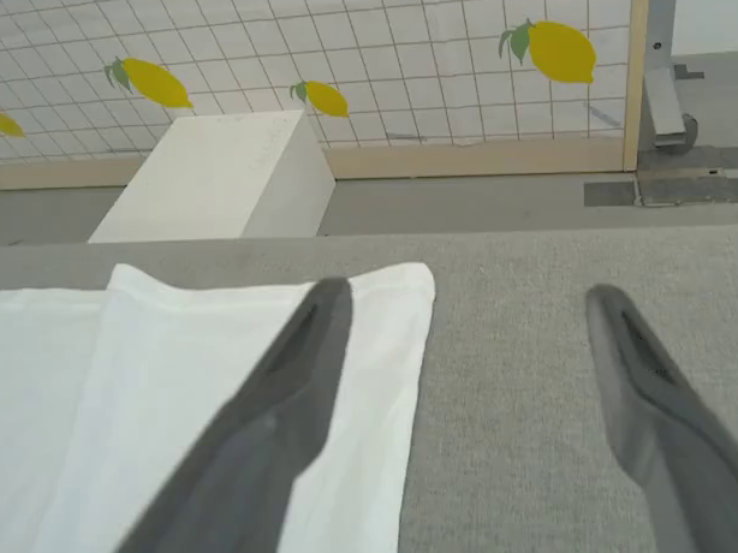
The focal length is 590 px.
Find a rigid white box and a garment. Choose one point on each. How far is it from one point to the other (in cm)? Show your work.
Rigid white box: pixel (218, 177), depth ≈ 80.6 cm
Garment: pixel (39, 438), depth ≈ 28.6 cm
Gap in the image plane ≈ 21.5 cm
Depth gap = 80.6 - 28.6 = 52.0 cm
Straight-line distance = √(gap in the image plane² + depth gap²) = √(21.5² + 52.0²) = 56.3 cm
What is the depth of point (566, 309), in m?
0.29
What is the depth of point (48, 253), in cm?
40.8
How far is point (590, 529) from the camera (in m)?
0.22
